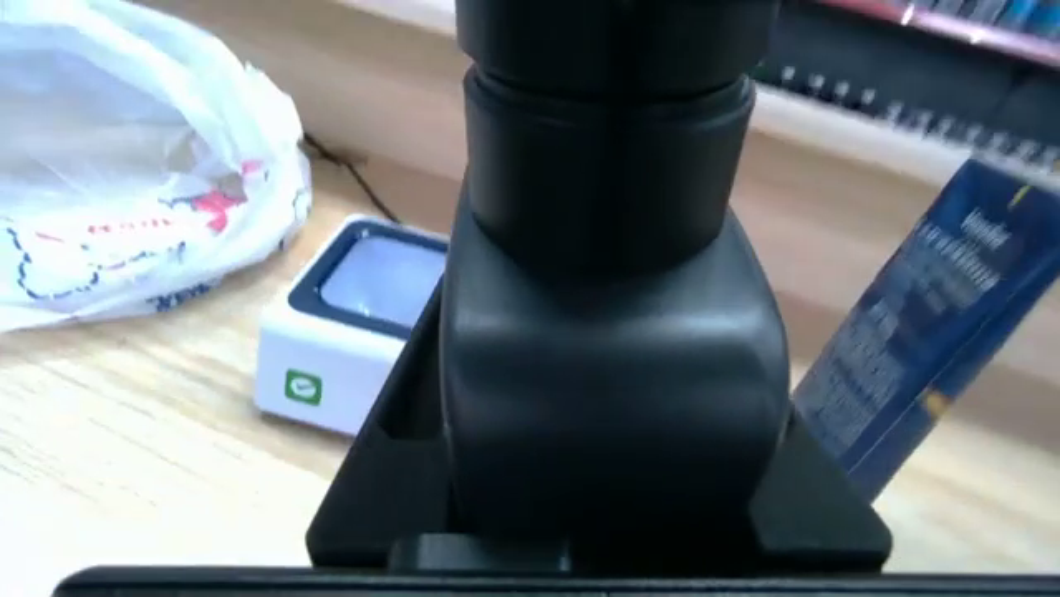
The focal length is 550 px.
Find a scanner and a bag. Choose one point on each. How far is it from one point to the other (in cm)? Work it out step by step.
Scanner: pixel (356, 324), depth ≈ 26.1 cm
Bag: pixel (133, 199), depth ≈ 41.3 cm
Difference in the image plane ≈ 23.5 cm
Depth difference = 41.3 − 26.1 = 15.2 cm
Straight-line distance = √(difference in the image plane² + depth difference²) = √(23.5² + 15.2²) = 28.0 cm
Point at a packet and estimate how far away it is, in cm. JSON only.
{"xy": [928, 349], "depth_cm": 21.5}
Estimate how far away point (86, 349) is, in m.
0.282
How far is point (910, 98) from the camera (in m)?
1.686
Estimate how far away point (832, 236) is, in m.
0.505
